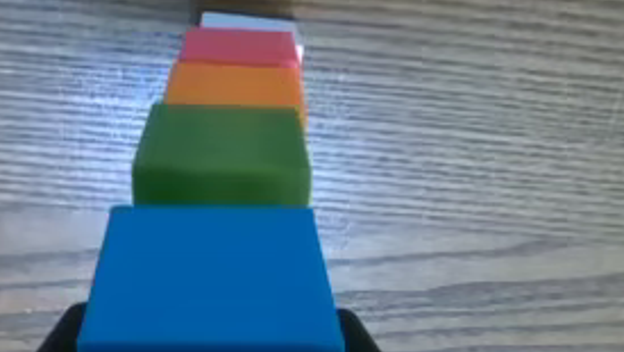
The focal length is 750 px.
Q: is the surface at (x=504, y=235) behind the blue plastic cube located at (x=209, y=300) depth-wise
A: yes
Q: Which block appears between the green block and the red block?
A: The orange block is between the green block and the red block.
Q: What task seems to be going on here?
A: The gripper seems to be stacking or lining up colored blocks.
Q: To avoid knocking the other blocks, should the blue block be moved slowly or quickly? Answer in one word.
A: Slowly
